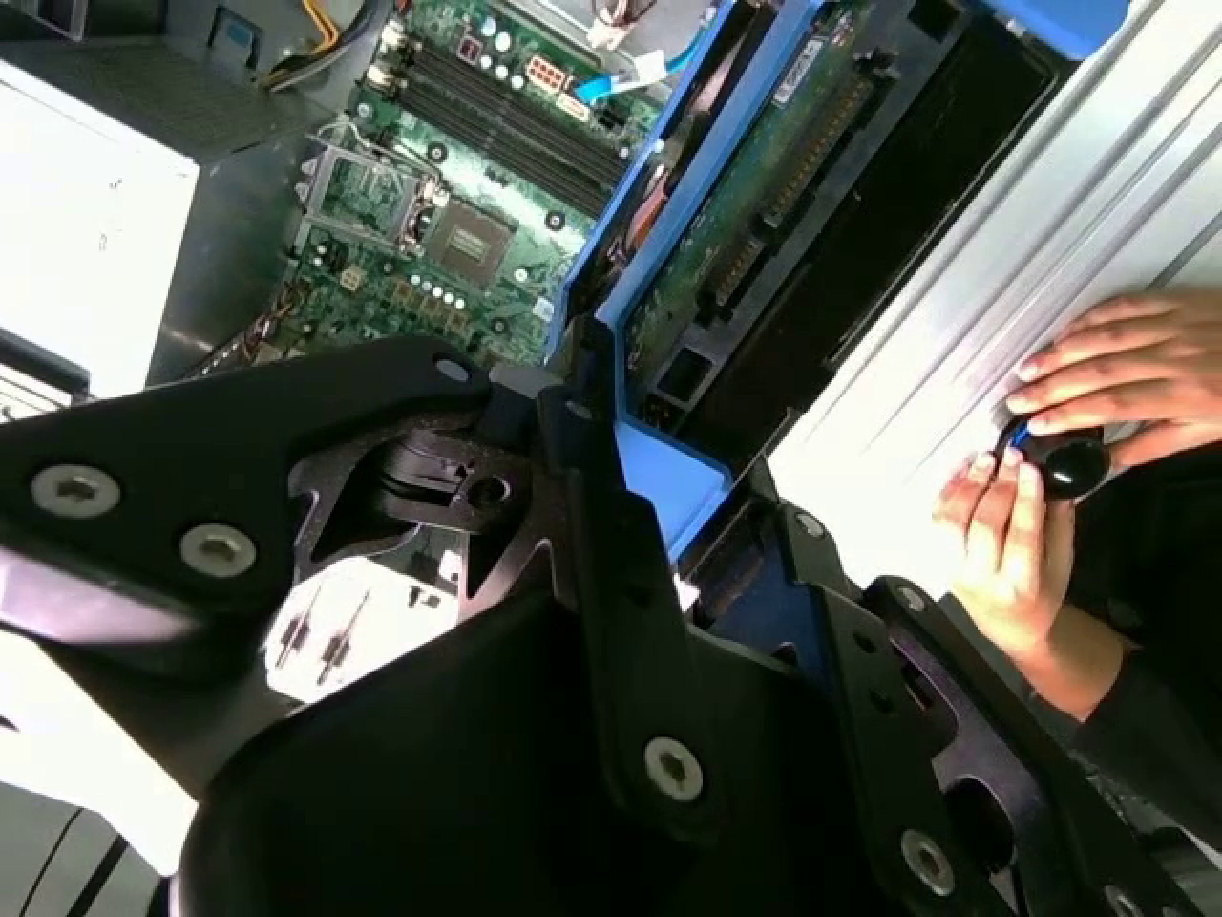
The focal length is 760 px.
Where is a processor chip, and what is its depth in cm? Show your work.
Pixel: (468, 243)
Edges: (436, 227), (501, 260)
Apparent span = sqrt((501 - 436)**2 + (260 - 227)**2) = 73 px
Physical span ~ 4.2 cm
Distance from the camera = focal length * physical span / apparent span = 760 * 4.2 / 73 = 43.7 cm
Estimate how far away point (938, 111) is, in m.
0.11
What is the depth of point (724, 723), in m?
0.08
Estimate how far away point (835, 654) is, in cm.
9.2
